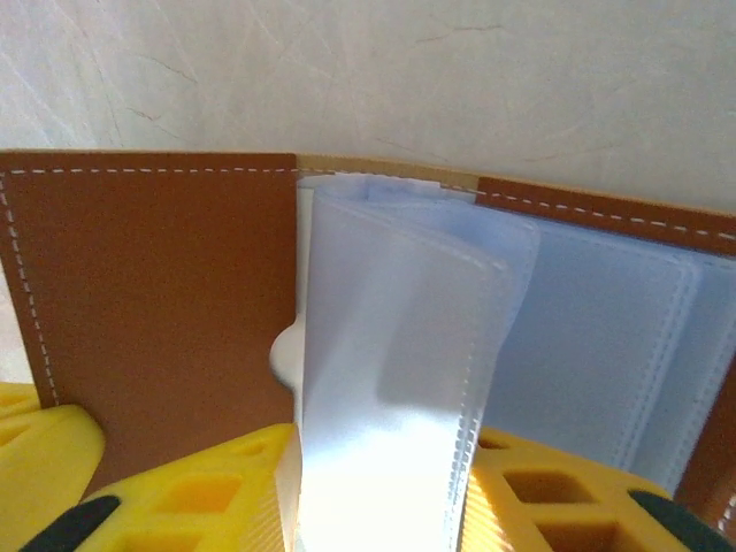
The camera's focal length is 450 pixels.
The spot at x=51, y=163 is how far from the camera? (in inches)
Depth: 3.4 in.

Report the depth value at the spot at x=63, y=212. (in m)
Maybe 0.089 m.

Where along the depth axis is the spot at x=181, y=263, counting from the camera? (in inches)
About 4.0 in from the camera.

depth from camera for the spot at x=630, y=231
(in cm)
Maybe 7.6 cm.

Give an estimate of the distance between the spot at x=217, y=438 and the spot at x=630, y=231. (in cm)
About 11.1 cm apart.

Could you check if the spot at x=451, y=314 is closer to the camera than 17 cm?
Yes.

